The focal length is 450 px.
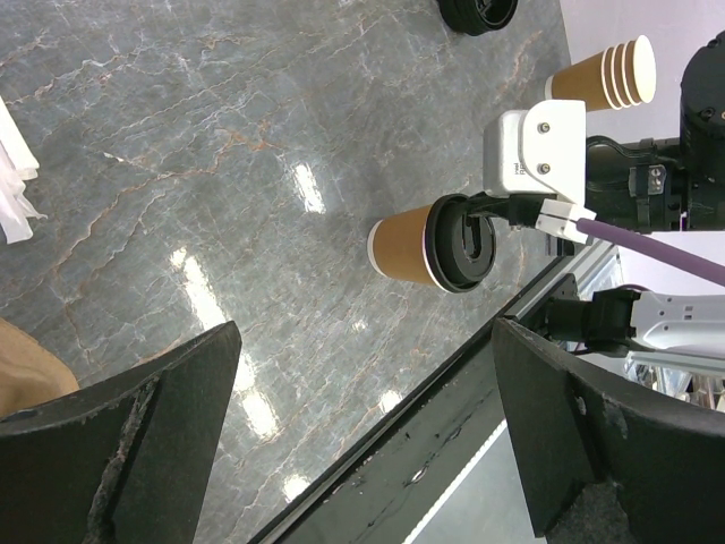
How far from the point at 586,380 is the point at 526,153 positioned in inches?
6.07

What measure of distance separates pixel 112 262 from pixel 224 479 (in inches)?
7.55

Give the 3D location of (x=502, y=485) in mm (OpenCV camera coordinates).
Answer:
(186, 296, 615)

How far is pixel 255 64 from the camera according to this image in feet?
1.21

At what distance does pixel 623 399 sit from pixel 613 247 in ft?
2.94

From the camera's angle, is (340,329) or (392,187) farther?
(392,187)

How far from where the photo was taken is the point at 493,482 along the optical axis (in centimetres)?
59.9

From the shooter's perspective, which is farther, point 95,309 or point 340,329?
point 340,329

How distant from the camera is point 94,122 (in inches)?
11.57

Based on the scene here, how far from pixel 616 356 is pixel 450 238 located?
0.37m

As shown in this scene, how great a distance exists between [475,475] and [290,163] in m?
0.45

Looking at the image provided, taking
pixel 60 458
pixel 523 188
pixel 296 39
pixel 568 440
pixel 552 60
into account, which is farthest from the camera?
pixel 552 60

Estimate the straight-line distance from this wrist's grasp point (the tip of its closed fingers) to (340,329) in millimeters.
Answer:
285

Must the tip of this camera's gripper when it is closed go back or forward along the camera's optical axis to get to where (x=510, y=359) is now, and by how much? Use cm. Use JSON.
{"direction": "back", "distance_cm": 2.0}

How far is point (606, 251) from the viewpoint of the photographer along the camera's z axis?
2.760 feet

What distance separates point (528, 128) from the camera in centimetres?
21.7

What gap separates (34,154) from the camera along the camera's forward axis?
273 millimetres

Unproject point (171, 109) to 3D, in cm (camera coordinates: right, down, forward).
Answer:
(-14.6, -12.2, 32.6)

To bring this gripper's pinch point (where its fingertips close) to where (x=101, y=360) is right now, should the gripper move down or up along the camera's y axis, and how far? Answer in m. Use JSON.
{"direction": "down", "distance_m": 0.041}

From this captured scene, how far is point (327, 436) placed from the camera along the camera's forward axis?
16.60 inches

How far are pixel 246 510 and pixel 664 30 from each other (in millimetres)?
853

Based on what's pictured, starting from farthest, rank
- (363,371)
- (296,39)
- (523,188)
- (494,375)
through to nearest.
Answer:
(494,375)
(363,371)
(296,39)
(523,188)

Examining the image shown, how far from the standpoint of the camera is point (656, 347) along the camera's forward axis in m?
0.54

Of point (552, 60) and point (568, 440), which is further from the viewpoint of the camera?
point (552, 60)

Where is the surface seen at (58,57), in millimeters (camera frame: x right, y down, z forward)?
(-198, -138, 280)

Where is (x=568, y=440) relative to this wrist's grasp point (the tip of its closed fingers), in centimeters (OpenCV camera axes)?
(4.3, 1.6, -5.7)

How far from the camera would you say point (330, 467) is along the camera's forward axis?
1.395 feet
